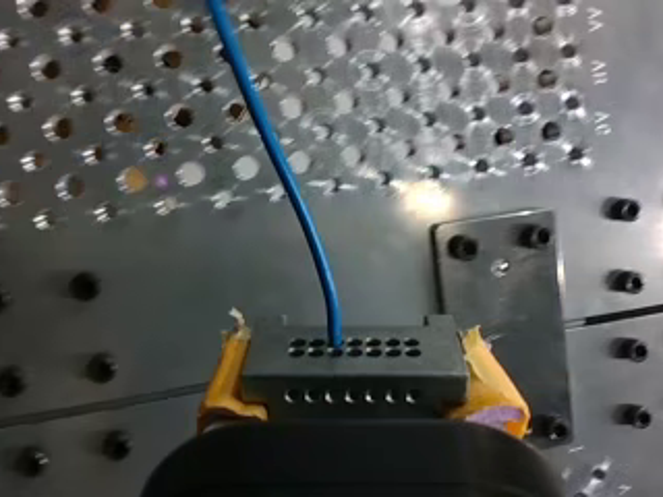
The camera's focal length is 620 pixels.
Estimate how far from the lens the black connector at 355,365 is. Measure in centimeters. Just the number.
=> 11.3
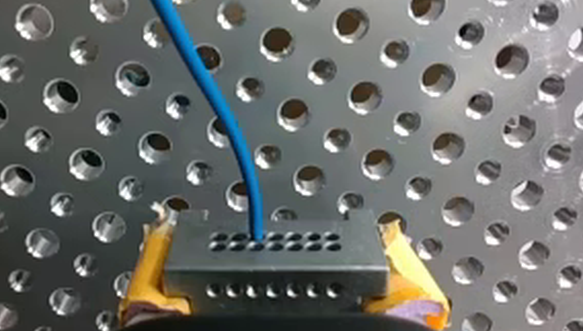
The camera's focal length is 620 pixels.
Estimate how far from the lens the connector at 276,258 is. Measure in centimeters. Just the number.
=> 11.1
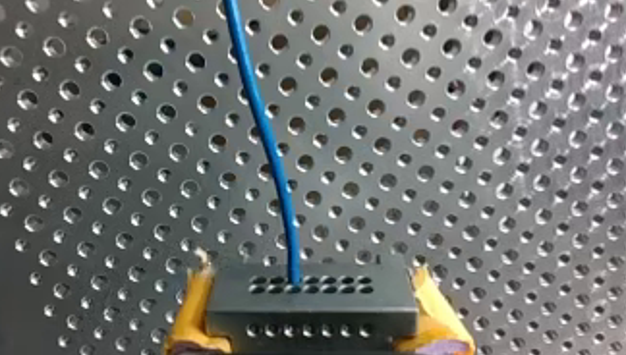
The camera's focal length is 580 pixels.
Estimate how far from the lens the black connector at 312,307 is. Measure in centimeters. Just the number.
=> 11.3
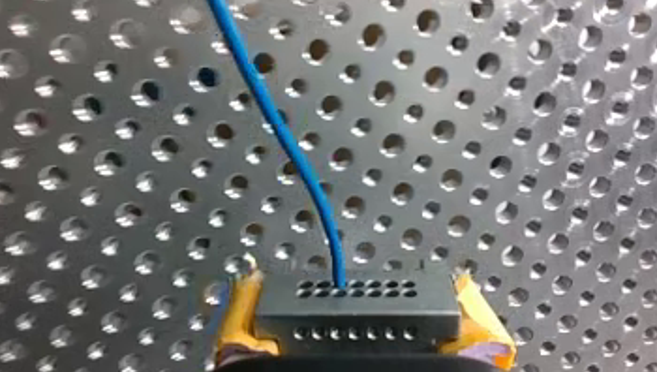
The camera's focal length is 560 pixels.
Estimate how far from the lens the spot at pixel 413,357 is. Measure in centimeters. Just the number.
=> 8.2
